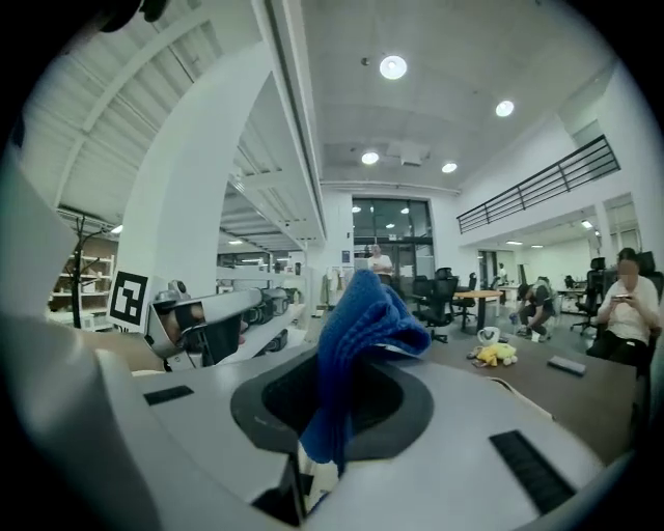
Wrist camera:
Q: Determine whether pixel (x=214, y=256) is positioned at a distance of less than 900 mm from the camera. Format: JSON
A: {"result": true}
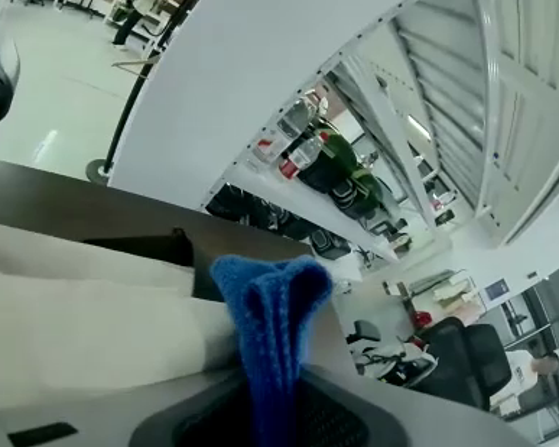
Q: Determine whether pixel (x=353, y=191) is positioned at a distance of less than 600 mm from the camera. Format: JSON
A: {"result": false}
